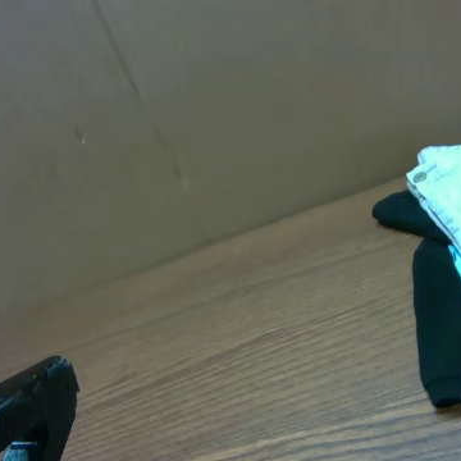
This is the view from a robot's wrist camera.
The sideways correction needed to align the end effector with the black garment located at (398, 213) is 15.0 centimetres to the right.
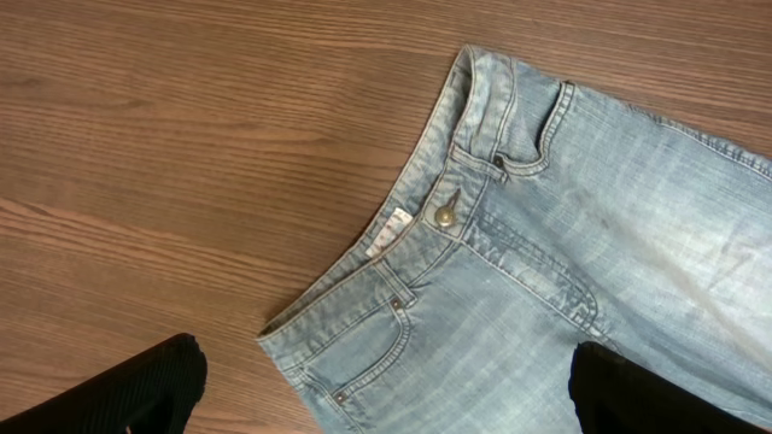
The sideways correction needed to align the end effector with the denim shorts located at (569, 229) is 15.9 centimetres to the right.
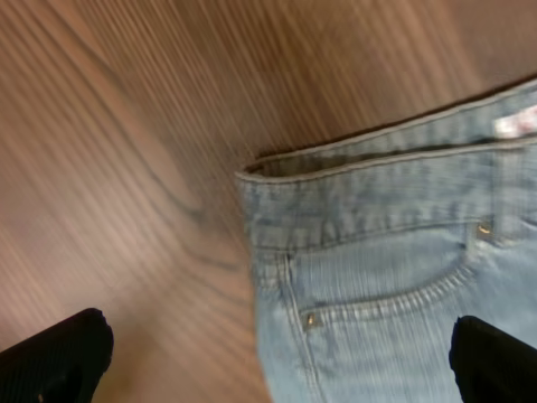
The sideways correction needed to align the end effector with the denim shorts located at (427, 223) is 8.2 centimetres to the right.
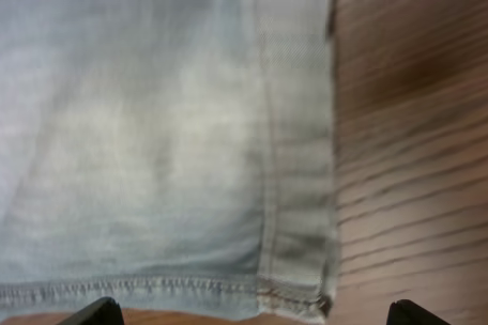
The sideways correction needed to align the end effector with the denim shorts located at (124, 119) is 6.6 centimetres to the left.
